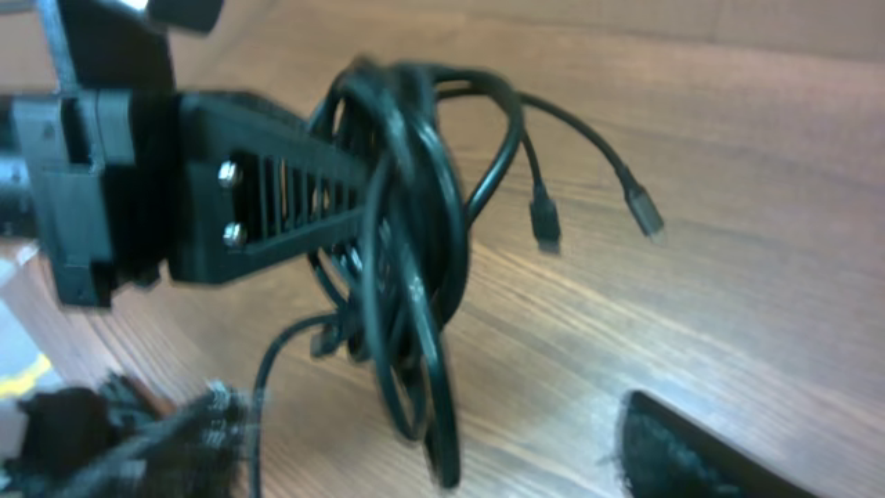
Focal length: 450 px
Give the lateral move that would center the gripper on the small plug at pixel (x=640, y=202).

Right by 21.3 centimetres.

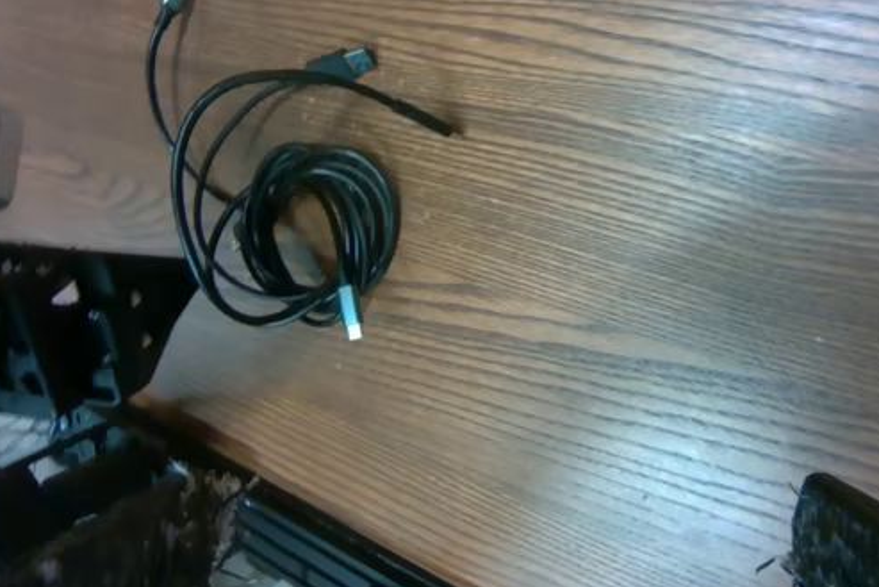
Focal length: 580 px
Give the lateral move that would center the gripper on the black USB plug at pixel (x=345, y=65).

Left by 9.2 centimetres.

